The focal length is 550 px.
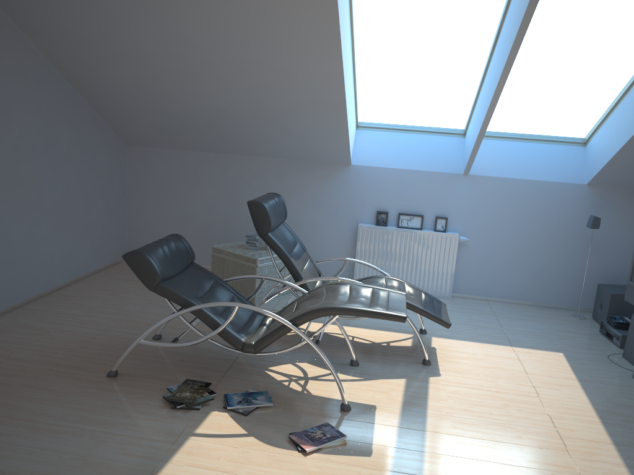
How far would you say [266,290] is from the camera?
5.96 m

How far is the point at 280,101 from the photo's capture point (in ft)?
18.0

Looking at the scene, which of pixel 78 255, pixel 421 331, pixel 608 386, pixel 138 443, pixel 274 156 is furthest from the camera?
pixel 274 156

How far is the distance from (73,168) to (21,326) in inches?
75.0

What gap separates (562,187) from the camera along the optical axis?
6.34 meters

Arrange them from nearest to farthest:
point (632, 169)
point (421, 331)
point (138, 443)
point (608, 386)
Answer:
point (138, 443)
point (608, 386)
point (421, 331)
point (632, 169)

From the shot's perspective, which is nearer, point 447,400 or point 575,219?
point 447,400

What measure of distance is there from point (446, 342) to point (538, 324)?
4.59ft

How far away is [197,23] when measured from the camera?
4469mm

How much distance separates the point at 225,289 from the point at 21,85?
2.71 metres

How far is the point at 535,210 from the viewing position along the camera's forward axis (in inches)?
253

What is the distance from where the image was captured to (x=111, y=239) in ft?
22.6

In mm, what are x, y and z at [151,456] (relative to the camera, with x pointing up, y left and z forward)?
(-1234, 931, 3097)

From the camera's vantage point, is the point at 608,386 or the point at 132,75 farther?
the point at 132,75

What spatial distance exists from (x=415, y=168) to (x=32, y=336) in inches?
173

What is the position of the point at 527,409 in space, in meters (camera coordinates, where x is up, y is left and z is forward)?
(-1.25, -1.53, 3.99)

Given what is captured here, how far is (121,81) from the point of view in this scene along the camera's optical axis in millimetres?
5514

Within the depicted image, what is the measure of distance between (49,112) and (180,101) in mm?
1266

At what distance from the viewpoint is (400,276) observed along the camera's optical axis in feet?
21.9

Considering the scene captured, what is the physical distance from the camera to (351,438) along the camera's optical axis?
343 cm

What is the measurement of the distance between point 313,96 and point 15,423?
12.0ft

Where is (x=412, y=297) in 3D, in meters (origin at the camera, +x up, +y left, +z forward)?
(-0.54, -0.86, 4.94)

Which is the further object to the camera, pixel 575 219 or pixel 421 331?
pixel 575 219
